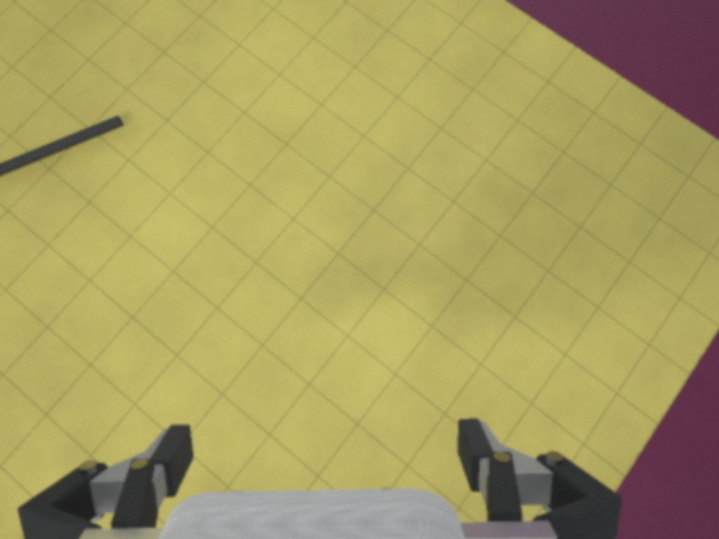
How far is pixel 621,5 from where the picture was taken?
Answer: 134.1 centimetres from the camera.
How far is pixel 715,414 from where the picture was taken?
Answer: 113.0 centimetres from the camera.
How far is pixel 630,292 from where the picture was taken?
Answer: 25.0 centimetres from the camera.
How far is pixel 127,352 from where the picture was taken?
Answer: 23.6 centimetres from the camera.
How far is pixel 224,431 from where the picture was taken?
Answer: 23.0 centimetres from the camera.
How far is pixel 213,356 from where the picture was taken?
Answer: 23.7 centimetres from the camera.
